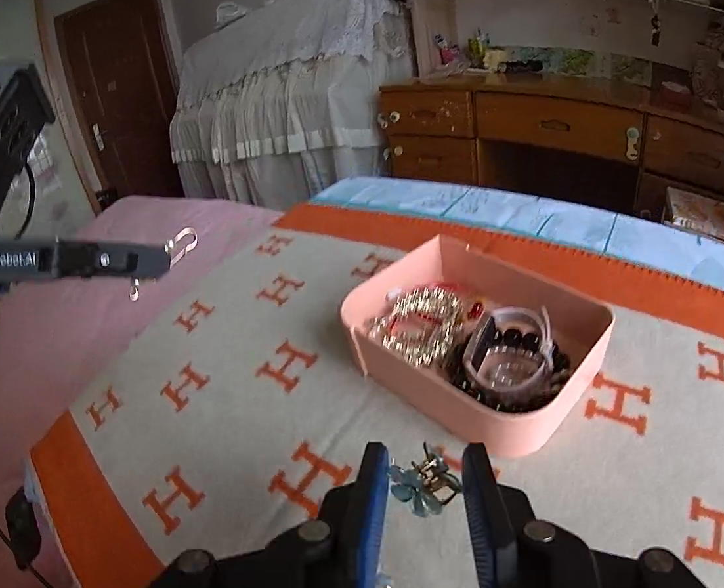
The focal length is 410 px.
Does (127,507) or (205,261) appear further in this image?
(205,261)

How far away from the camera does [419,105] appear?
118.1 cm

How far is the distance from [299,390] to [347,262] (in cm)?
18.2

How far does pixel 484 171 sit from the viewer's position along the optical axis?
1198 mm

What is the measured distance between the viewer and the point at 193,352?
15.10 inches

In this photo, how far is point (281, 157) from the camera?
157.1 centimetres

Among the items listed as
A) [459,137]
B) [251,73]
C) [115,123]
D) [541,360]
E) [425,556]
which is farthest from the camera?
[115,123]

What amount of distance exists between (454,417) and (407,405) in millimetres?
48

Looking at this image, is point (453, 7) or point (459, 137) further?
point (453, 7)

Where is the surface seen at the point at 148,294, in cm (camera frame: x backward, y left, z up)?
(-79.5, 47.1, 1.2)

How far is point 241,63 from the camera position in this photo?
162.7cm

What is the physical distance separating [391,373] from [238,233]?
74.5 cm

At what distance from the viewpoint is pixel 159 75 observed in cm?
268.4

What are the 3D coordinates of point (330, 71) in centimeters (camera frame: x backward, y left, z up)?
(-128.5, 13.9, 80.0)

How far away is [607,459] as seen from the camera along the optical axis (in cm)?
19.9

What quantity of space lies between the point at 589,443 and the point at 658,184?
94.2 cm

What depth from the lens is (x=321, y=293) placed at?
41.1cm

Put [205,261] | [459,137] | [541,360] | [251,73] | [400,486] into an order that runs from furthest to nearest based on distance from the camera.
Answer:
[251,73] → [459,137] → [205,261] → [541,360] → [400,486]

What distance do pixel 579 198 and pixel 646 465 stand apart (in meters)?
1.295

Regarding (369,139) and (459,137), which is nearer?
(459,137)

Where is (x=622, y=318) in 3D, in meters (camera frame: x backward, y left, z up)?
(-0.290, -0.220, -0.015)

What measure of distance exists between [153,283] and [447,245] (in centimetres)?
73.9

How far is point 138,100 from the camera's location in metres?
2.648
